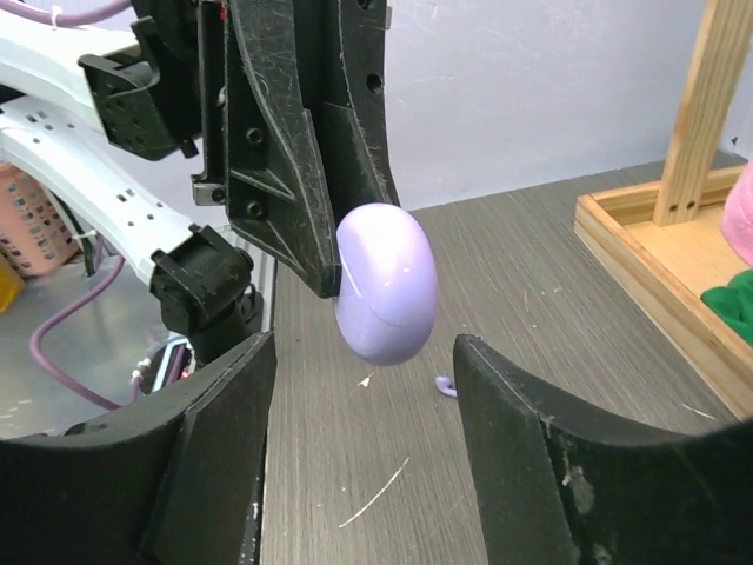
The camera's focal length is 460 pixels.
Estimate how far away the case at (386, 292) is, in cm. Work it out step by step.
Real size ≈ 4.6 cm
Endpoints: (386, 204), (386, 365)
Apparent size = 365 − 204 = 161 px
Depth = focal length × real size / apparent size = 460 × 4.6 / 161 = 13.1 cm
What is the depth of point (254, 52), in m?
0.158
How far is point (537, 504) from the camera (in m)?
0.077
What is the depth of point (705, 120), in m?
0.494
